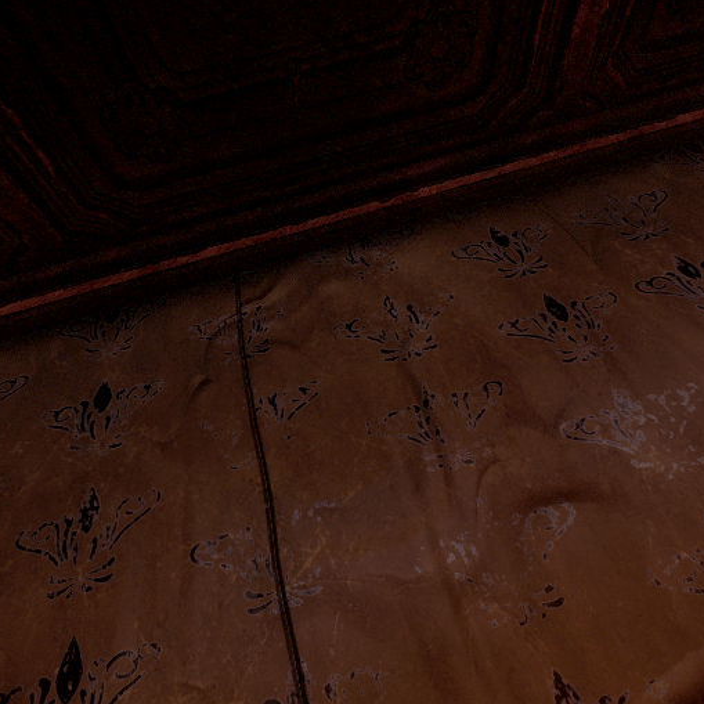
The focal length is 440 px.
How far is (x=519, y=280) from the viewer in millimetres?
1410

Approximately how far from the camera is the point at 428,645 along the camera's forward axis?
0.94 metres

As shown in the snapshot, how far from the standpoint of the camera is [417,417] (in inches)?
47.3

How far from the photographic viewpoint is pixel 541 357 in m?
1.26

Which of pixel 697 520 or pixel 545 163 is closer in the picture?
pixel 697 520

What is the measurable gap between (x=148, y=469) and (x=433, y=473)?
29.6 inches

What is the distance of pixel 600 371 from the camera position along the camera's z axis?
1.22 m

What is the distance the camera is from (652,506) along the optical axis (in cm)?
103

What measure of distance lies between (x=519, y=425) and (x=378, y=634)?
0.59 m

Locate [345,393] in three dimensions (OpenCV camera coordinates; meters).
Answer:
(-0.02, 0.11, 1.26)

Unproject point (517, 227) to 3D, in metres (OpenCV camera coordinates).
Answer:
(0.58, -0.44, 1.53)

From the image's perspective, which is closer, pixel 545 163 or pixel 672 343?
pixel 672 343

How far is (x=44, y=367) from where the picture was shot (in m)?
1.42

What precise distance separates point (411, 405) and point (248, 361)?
20.1 inches

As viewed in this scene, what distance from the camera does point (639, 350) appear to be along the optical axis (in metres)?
1.24

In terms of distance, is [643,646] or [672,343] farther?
[672,343]

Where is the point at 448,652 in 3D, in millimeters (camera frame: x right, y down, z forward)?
(194, 602, 930)

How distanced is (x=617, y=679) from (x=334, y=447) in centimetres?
73

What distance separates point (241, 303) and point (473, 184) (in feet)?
3.00

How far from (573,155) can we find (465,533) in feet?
4.43

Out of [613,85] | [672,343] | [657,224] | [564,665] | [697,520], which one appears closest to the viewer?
[564,665]

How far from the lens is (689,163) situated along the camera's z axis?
63.6 inches

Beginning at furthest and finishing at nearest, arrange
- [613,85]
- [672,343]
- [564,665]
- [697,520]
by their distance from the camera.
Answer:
[613,85] > [672,343] > [697,520] > [564,665]
